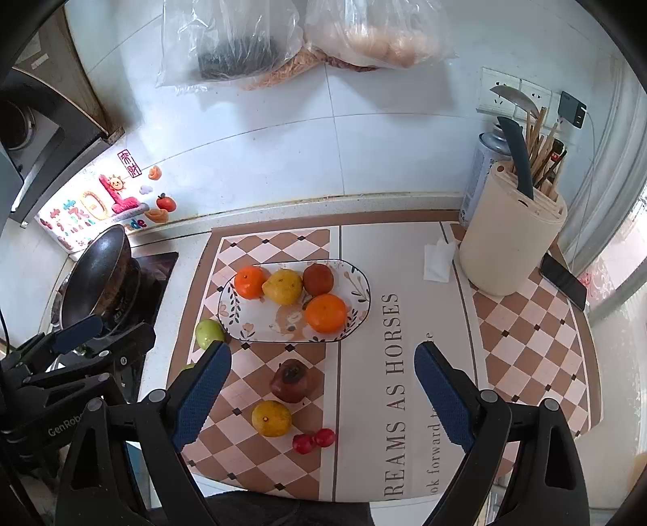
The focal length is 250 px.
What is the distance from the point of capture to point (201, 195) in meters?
0.532

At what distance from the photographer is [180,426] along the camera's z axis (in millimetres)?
63

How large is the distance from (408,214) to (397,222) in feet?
0.131

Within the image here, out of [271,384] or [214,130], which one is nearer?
[271,384]

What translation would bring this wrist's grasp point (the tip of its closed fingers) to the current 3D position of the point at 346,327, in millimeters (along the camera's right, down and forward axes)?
(39, 50, 272)

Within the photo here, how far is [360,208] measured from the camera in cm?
55.1

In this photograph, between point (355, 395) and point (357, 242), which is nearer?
point (355, 395)

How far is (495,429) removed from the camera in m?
0.052

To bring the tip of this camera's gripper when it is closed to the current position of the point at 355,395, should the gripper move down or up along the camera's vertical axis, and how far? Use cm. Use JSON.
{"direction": "down", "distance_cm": 15.0}

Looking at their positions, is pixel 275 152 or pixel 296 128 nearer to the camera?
pixel 296 128

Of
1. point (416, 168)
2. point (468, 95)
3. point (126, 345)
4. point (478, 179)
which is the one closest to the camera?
point (126, 345)

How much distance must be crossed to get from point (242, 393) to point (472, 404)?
1.311 ft

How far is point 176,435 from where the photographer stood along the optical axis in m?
0.059

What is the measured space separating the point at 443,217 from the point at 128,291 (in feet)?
2.484

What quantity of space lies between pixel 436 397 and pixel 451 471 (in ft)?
1.117

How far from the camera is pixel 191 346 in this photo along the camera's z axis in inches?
17.38

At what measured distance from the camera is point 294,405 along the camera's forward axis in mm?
360

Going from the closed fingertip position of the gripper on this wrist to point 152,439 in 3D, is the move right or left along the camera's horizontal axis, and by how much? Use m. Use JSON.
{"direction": "left", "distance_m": 0.051}

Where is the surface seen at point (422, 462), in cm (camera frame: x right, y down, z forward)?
(15.1, 28.2, 27.5)

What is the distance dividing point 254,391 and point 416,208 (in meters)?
0.509

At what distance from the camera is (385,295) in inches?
17.34

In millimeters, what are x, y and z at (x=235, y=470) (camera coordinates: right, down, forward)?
(-143, 325, 302)

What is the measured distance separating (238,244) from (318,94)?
1.243 ft

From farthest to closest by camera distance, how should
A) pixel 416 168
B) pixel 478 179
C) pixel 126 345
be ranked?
pixel 416 168 > pixel 478 179 > pixel 126 345

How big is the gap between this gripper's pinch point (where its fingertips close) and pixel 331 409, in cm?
27.9

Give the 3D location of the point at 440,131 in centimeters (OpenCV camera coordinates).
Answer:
(22.4, -27.2, 37.7)

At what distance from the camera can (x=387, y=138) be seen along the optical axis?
16.07 inches
